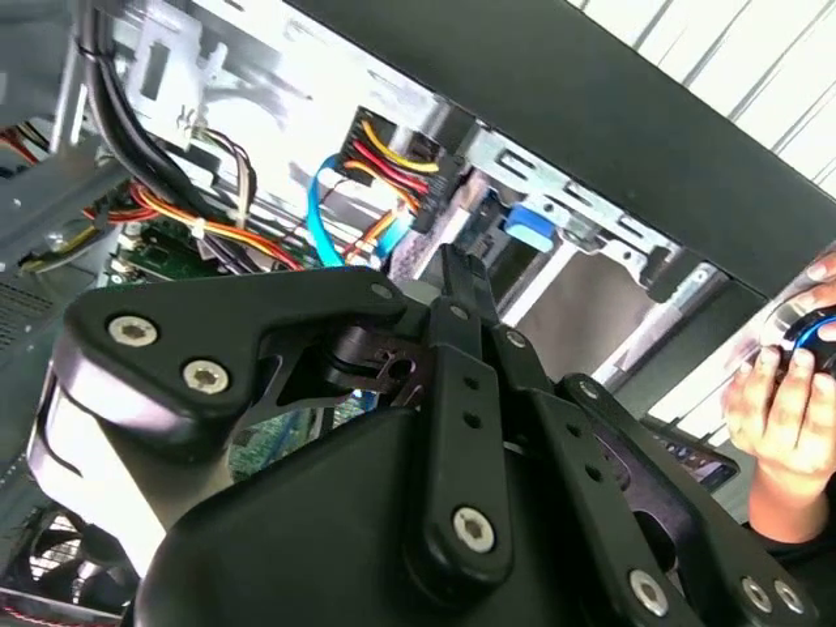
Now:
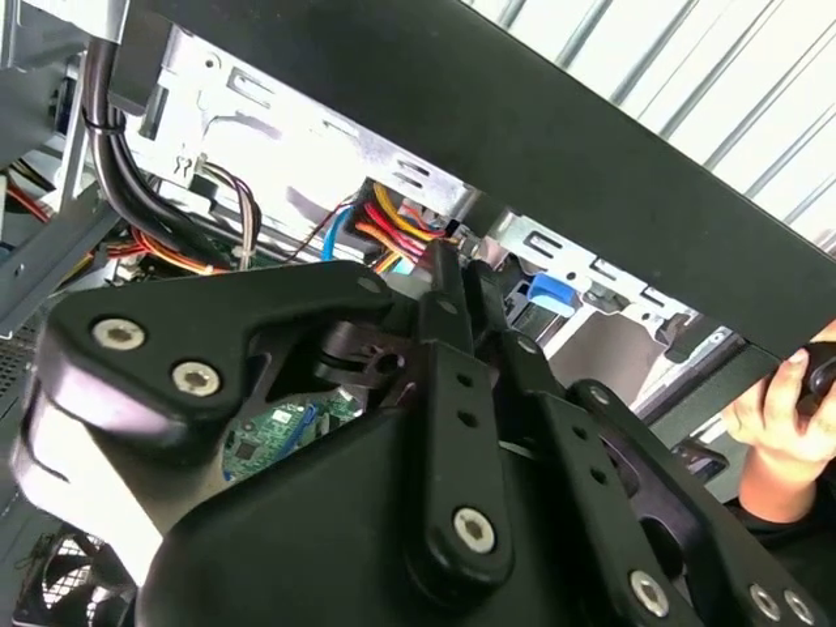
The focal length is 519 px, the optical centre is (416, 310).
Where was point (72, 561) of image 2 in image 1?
[62, 536]
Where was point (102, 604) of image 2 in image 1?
[89, 580]
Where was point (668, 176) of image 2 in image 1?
[636, 88]
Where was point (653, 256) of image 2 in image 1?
[627, 177]
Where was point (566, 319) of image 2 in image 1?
[546, 257]
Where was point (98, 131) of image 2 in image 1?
[90, 57]
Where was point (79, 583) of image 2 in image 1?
[68, 558]
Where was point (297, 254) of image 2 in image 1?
[295, 230]
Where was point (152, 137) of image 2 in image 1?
[153, 98]
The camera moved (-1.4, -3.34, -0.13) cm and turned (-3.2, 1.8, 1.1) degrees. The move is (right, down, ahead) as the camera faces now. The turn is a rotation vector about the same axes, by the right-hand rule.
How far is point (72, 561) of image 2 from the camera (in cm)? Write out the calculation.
Match in image 1: (62, 536)
Lens distortion: small
With the camera's turn undone = (62, 536) rotated by (3.2, -1.8, -1.1) degrees = (50, 514)
Disparity in y = 514 - 561 = -47 px
Pixels from centre = 514 - 310 = 204 px
Depth = (focal length * move down - pixels from centre * move ahead) / disparity = (519 * (-3.34) - 204 * (-0.13)) / (-47) = (-1733.46 - (-26.52)) / (-47) = -1706.94 / (-47) = 36.3 cm
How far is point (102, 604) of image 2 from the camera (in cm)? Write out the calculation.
Match in image 1: (89, 580)
Lens distortion: small
With the camera's turn undone = (89, 580) rotated by (3.2, -1.8, -1.1) degrees = (80, 555)
Disparity in y = 555 - 604 = -49 px
Pixels from centre = 555 - 310 = 245 px
Depth = (focal length * move down - pixels from centre * move ahead) / disparity = (519 * (-3.34) - 245 * (-0.13)) / (-49) = (-1733.46 - (-31.85)) / (-49) = -1701.61 / (-49) = 34.7 cm
